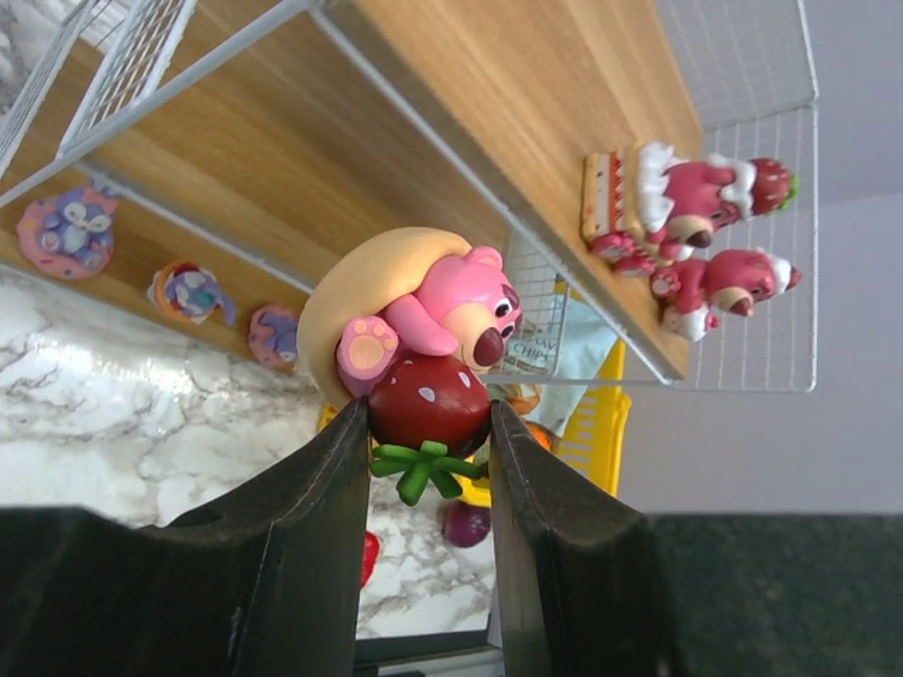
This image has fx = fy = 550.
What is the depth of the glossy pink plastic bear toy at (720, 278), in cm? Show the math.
Actual size ≈ 3.2 cm
Opposite edges: (711, 258), (739, 315)
Apparent size = √((739 - 711)² + (315 - 258)²) = 64 px
Depth = focal length · actual size / apparent size = 550 · 3.2 / 64 = 27.5 cm
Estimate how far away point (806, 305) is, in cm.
31.9
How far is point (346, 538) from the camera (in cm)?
10.8
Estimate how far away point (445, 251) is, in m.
0.153
